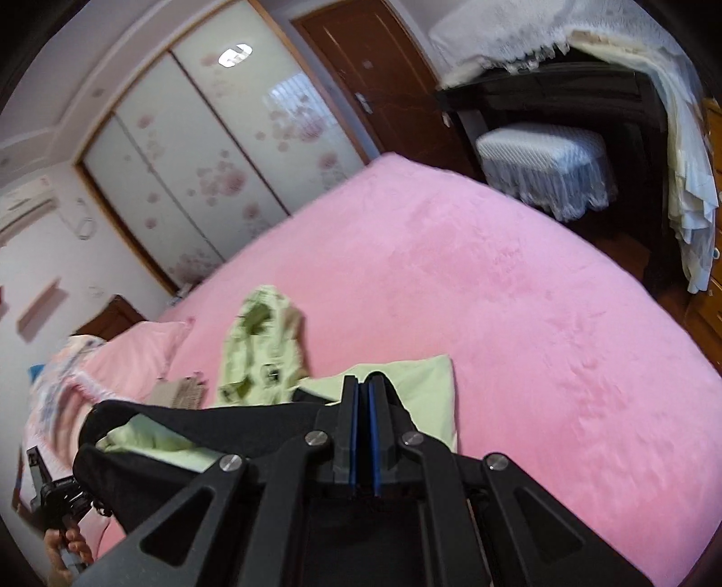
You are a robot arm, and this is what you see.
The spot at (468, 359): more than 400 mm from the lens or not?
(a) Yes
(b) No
(b) No
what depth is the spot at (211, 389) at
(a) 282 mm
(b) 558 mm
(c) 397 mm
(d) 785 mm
(b) 558 mm
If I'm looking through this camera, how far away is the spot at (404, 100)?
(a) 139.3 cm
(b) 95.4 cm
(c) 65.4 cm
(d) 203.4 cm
(d) 203.4 cm
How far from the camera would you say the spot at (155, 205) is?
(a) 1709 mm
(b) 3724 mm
(a) 1709 mm
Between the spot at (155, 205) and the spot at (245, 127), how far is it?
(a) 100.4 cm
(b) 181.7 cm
(a) 100.4 cm
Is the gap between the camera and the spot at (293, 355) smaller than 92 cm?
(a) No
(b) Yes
(b) Yes
